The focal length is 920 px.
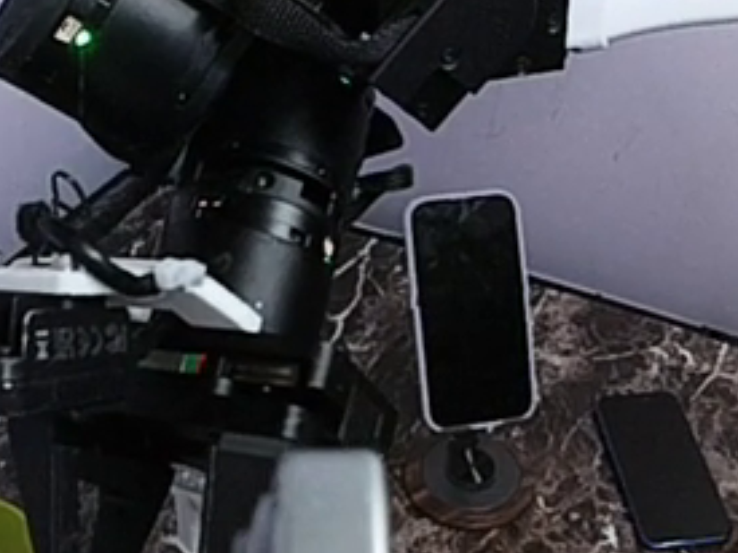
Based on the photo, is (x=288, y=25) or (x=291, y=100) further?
(x=291, y=100)

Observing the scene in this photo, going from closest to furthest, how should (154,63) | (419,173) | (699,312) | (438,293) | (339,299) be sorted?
(154,63), (438,293), (339,299), (699,312), (419,173)

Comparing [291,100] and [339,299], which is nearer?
[291,100]

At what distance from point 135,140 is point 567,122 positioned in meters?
0.626

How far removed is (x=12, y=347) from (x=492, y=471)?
0.505 m

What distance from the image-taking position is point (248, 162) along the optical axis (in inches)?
10.77

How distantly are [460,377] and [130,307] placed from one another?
1.283ft

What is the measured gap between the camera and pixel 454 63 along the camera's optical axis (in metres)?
0.260

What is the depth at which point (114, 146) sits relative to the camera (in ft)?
0.867

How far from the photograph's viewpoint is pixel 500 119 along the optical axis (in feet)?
2.809

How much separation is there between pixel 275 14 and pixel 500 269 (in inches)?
13.98

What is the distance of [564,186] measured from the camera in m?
0.863

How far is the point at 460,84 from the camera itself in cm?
26.5

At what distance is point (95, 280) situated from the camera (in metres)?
0.193

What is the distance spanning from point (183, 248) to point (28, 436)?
71 millimetres

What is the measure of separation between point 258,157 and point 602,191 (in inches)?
24.76

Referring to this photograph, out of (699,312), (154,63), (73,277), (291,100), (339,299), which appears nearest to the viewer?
(73,277)

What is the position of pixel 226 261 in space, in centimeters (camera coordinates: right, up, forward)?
(-4.0, 0.4, 26.0)

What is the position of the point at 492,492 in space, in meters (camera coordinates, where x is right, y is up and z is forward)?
(0.086, -0.149, 0.624)

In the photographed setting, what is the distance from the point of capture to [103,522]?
0.837ft

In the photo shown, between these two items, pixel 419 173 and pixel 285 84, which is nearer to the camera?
pixel 285 84

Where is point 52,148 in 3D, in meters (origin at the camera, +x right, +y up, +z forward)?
(-0.324, 0.136, 0.909)

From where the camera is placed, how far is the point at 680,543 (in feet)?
1.943
